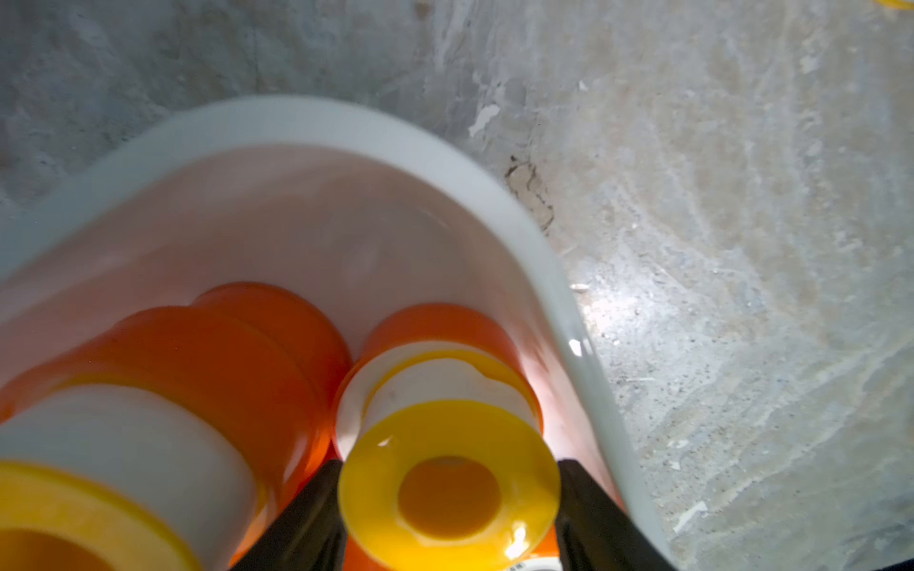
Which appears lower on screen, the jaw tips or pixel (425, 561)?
Pixel (425, 561).
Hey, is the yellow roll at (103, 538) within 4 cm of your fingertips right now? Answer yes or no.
No.
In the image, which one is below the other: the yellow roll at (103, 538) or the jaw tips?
The yellow roll at (103, 538).
